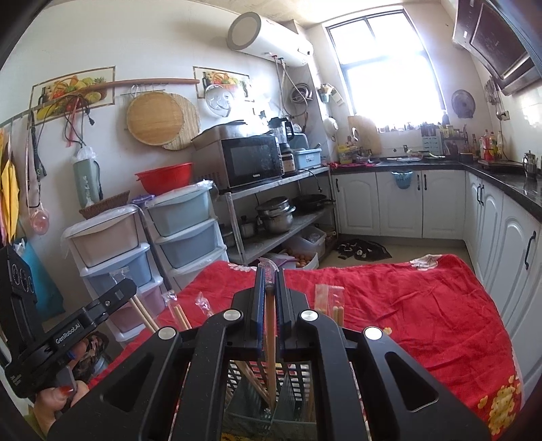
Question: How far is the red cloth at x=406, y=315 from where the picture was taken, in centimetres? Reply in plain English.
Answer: The estimated depth of the red cloth at x=406, y=315 from the camera is 30.1 cm.

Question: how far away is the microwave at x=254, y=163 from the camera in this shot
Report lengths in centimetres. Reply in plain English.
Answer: The distance between the lens and the microwave at x=254, y=163 is 111.9 cm.

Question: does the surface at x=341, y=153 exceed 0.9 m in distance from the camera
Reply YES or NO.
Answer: YES

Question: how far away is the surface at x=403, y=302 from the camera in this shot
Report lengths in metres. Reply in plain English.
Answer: The surface at x=403, y=302 is at a depth of 0.334 m.

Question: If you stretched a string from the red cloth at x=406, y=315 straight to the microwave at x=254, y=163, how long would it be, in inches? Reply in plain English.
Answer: The Euclidean distance from the red cloth at x=406, y=315 to the microwave at x=254, y=163 measures 40.2 in.

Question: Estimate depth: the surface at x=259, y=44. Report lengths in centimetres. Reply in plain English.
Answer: Relative to the camera, the surface at x=259, y=44 sits at a depth of 123.1 cm.

